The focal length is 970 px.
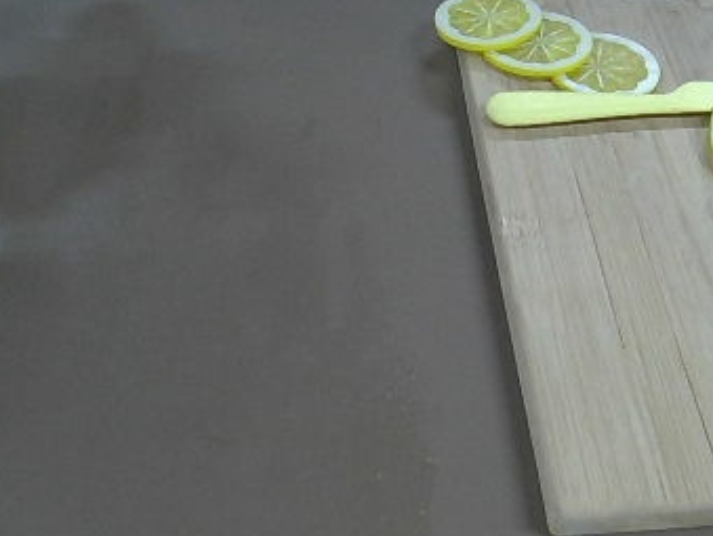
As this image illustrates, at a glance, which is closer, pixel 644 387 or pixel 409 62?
pixel 644 387

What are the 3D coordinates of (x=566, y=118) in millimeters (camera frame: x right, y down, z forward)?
(103, -73, 472)

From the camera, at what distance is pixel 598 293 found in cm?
40.3

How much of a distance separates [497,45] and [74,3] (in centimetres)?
24.2

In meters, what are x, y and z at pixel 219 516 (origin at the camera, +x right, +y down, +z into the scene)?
(-0.049, 0.090, 0.354)

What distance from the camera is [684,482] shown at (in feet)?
1.120

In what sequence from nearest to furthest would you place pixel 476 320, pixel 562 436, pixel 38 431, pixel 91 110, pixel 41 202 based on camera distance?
1. pixel 562 436
2. pixel 38 431
3. pixel 476 320
4. pixel 41 202
5. pixel 91 110

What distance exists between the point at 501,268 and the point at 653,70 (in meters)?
0.160

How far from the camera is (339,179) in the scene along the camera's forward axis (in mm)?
476

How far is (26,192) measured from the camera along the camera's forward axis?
470 millimetres

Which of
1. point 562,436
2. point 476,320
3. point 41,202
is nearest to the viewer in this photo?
point 562,436

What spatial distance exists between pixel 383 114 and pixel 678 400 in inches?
8.78

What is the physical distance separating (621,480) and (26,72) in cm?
37.2

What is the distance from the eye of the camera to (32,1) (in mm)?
575

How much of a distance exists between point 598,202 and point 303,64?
187 millimetres

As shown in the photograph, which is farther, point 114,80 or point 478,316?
point 114,80

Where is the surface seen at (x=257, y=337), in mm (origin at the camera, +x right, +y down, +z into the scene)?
(-41, 29, 411)

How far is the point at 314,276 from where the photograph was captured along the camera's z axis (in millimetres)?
433

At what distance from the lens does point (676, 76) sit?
1.652 ft

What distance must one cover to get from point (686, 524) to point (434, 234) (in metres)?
0.177

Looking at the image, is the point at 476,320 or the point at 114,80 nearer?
the point at 476,320

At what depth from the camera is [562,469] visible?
0.346m

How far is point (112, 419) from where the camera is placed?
384 mm
